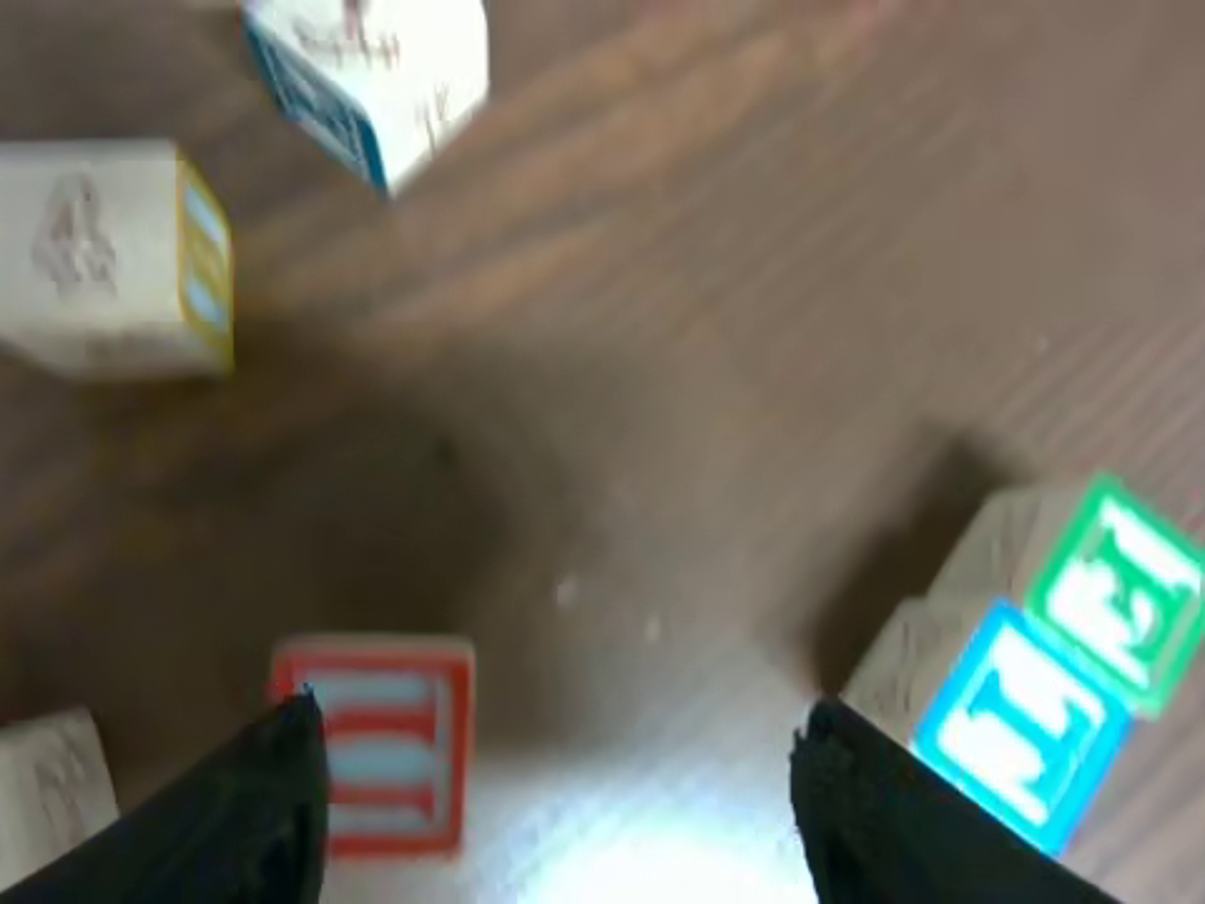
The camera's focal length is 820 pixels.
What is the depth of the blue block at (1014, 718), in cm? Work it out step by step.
True span ≈ 2.9 cm
Endpoints: (955, 674), (1100, 782)
Span in pixels = √((1100 − 955)² + (782 − 674)²) = 181 px
Distance from the camera = focal length × true span / span in pixels = 820 × 2.9 / 181 = 13.1 cm
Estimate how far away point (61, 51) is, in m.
0.163
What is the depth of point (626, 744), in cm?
15.3
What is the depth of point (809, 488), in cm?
16.6
